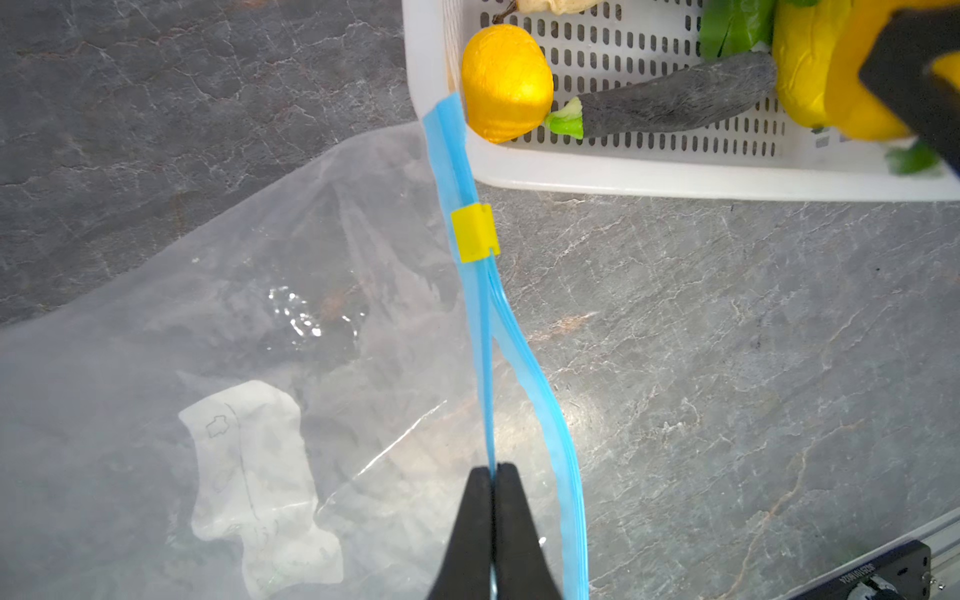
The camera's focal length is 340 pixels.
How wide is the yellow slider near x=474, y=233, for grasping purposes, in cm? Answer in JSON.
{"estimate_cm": 1.1}

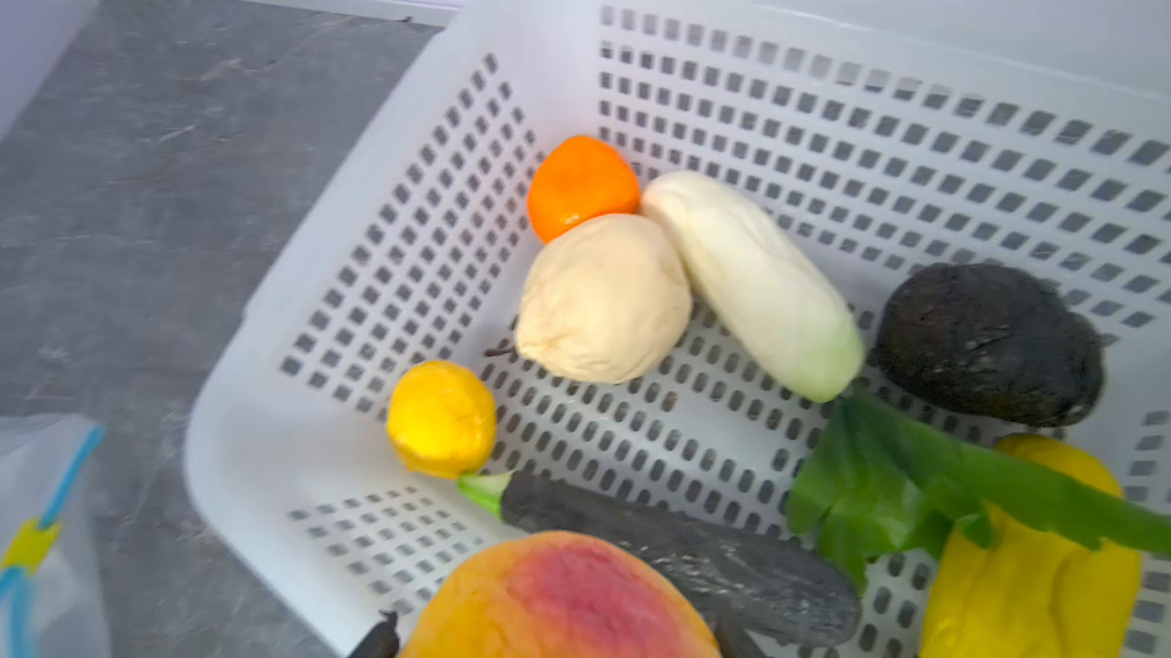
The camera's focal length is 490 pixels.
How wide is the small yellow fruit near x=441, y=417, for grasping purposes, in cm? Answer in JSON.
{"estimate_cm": 4.9}

